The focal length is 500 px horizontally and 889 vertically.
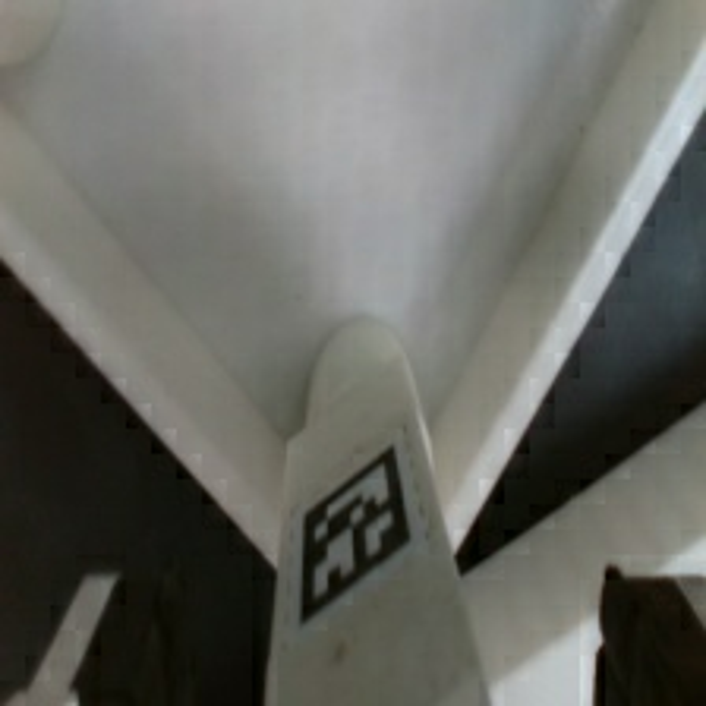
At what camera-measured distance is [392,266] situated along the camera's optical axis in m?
0.146

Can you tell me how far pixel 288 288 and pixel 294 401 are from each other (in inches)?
0.80

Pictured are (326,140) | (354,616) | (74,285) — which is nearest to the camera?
(354,616)

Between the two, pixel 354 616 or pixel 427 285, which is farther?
pixel 427 285

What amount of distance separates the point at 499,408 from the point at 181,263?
91 millimetres

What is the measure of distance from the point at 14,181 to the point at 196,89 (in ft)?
0.149

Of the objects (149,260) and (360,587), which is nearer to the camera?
(360,587)

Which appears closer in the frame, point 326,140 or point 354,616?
point 354,616

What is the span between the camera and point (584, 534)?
0.513ft

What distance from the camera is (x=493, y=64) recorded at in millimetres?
137

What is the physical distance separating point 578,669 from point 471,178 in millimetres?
85

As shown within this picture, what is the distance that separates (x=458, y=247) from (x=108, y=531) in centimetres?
11.9

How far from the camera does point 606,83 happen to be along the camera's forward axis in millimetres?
140

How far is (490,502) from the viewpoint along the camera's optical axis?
6.46 inches

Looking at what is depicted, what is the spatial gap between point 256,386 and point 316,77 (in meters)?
0.054

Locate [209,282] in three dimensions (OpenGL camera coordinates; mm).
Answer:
(-43, 11, -143)

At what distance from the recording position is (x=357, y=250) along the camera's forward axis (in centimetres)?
14.4

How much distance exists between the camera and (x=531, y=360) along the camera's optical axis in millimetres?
128

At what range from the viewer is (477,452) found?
13.2 cm

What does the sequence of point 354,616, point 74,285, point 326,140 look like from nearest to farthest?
point 354,616 → point 74,285 → point 326,140

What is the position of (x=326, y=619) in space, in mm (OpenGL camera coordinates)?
(-5, -25, -83)

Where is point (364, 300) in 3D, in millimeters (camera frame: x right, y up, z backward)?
(2, 8, -147)

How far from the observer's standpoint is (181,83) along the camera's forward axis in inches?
5.23
